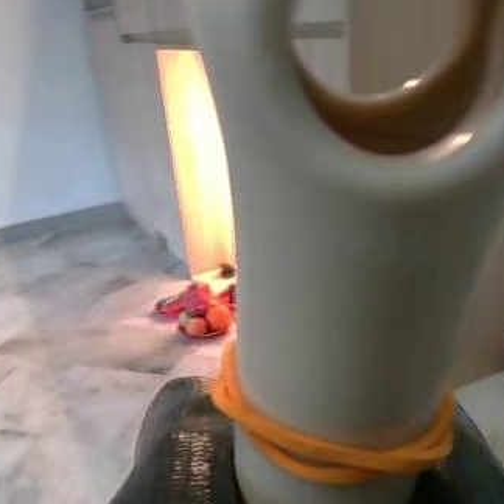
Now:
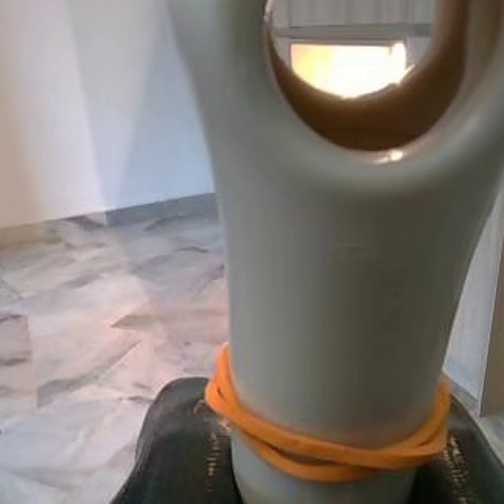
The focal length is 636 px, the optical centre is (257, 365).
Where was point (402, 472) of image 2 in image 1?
on the gripper
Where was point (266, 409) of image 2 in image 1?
moved
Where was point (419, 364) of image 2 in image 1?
on the gripper
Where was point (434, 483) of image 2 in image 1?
on the gripper
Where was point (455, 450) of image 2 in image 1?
on the gripper
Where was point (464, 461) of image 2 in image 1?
on the gripper
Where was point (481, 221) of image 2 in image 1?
on the gripper
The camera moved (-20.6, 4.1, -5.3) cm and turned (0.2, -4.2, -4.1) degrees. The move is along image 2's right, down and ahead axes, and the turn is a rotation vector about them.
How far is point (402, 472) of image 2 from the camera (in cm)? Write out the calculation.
In image 1: it moves with the camera, so can't triangulate
Depth by eye ≈ 6.5 cm
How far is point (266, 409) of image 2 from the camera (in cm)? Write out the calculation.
In image 1: it moved, so can't triangulate
Depth by eye ≈ 6.2 cm
